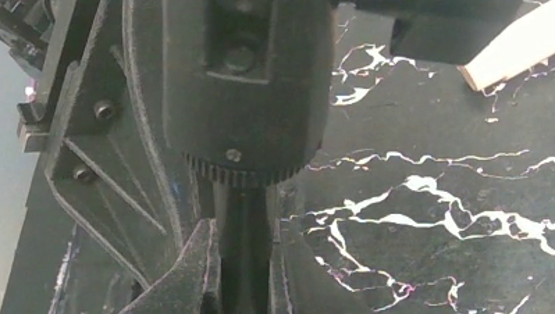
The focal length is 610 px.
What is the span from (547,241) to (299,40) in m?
0.332

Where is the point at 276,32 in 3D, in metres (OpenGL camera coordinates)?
(0.000, 0.015, -0.074)

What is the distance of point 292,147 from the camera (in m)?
0.084

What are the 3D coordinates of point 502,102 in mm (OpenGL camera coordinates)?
(151, 37, -409)

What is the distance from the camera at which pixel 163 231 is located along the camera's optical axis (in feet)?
0.630

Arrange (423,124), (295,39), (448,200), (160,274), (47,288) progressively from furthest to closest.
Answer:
(47,288) → (423,124) → (448,200) → (160,274) → (295,39)

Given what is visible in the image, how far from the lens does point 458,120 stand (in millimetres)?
414

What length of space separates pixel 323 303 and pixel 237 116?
1.22 inches

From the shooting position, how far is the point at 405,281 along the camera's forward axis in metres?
0.378

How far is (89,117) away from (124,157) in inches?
0.69

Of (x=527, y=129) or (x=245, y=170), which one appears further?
(x=527, y=129)

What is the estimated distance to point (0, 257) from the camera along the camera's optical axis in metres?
0.503

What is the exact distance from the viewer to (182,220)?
18.0cm

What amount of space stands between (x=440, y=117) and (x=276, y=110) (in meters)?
0.358

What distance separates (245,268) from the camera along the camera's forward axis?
0.109 metres

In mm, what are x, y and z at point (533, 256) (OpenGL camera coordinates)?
(151, -58, -359)

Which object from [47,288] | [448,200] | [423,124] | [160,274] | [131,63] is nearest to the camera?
[131,63]

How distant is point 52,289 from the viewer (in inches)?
18.43

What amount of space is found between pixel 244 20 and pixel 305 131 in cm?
1.8

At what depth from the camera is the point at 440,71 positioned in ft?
1.429

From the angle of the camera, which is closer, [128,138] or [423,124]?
[128,138]

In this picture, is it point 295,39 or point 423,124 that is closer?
point 295,39

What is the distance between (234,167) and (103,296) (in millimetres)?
402
